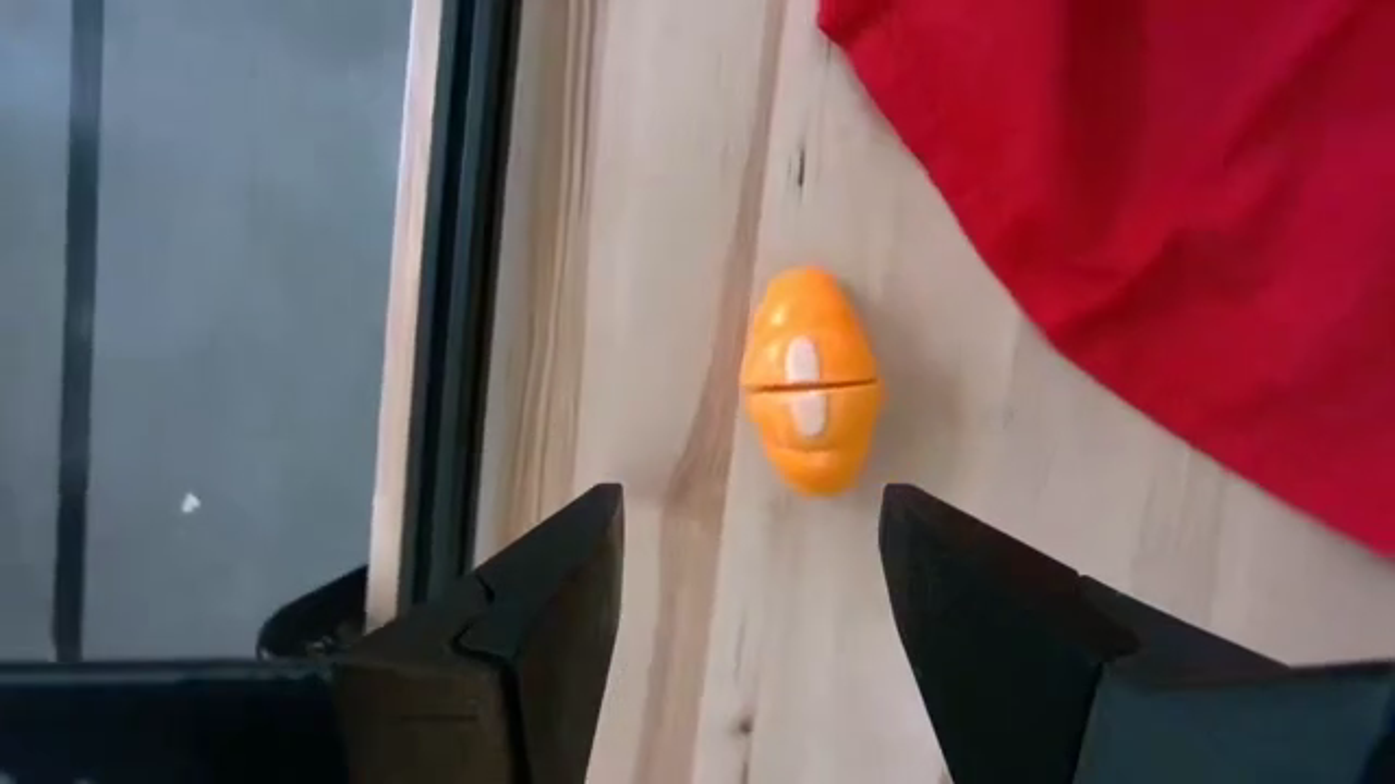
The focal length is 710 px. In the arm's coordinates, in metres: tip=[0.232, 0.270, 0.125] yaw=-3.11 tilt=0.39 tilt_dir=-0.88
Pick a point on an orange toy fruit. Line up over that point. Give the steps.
Orange toy fruit: at (807, 408)
Spot straight below the gripper: (822, 447)
Gap right in the picture ~ -0.005 m
Gap up in the picture ~ 0.011 m
Picture right, in the arm's axes = (cos(yaw), sin(yaw)) = (cos(-3.11), sin(-3.11)) = (-1.000, -0.032)
Picture up, in the arm's axes = (-sin(yaw), cos(yaw)) = (0.032, -1.000)
Move = gap right * picture right + gap up * picture up = -0.005 * (-1.000, -0.032) + 0.011 * (0.032, -1.000) = (0.005, -0.011) m
Target = tip + move = (0.232, 0.270) + (0.005, -0.011) = (0.237, 0.259) m
Length of the move = sqrt(0.005**2 + (-0.011)**2) = 0.012 m
Already lined up (within 0.02 m)? 0.012 < 0.02, so yes
